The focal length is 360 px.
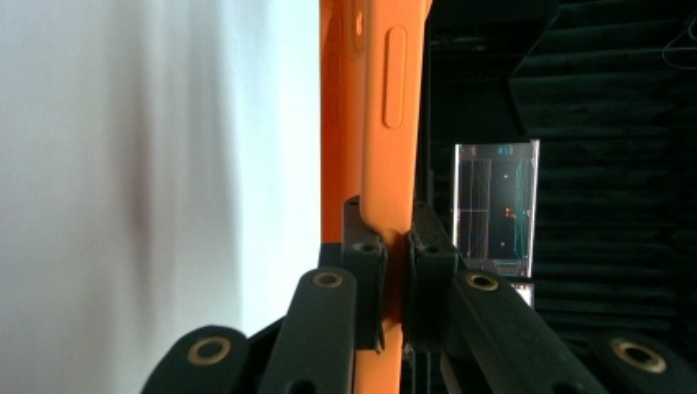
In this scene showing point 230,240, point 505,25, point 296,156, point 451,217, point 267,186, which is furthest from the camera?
point 451,217

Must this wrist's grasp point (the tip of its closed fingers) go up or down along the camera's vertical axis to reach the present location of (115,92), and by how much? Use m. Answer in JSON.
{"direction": "up", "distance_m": 0.043}

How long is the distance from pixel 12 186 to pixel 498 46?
64.32 inches

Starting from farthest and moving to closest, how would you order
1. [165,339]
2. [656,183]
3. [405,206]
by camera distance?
[656,183] > [165,339] > [405,206]

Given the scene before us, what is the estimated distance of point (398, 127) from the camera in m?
0.073

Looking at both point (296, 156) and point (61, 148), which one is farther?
point (296, 156)

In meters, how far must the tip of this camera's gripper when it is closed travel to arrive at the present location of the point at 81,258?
0.095

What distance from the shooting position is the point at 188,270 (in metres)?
0.162

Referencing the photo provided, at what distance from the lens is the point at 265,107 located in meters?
0.231

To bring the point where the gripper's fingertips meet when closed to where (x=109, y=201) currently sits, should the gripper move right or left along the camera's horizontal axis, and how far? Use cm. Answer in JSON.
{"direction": "left", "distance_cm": 9.1}

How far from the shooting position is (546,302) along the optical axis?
171.5cm

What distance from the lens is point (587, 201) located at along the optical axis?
5.368 ft

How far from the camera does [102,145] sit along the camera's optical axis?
0.392ft

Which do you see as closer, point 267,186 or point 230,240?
point 230,240

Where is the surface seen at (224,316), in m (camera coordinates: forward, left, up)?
(0.190, 0.066, -0.064)

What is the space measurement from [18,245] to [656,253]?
7.047 feet

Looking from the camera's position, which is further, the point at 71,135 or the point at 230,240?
the point at 230,240

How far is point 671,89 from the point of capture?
152.9 cm

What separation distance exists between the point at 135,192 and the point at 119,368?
0.064 m

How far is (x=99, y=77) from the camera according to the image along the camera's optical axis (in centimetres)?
11.8

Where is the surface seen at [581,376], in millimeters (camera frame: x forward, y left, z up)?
(45, -30, -23)

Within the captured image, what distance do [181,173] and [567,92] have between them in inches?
72.73

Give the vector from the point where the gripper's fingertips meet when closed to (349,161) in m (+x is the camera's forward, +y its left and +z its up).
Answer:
(0.012, 0.009, 0.019)

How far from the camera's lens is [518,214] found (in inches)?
53.98

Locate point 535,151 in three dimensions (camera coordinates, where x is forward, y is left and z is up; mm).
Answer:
(1322, -694, 168)

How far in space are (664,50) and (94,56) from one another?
2077 mm

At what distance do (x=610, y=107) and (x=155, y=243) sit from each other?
76.52 inches
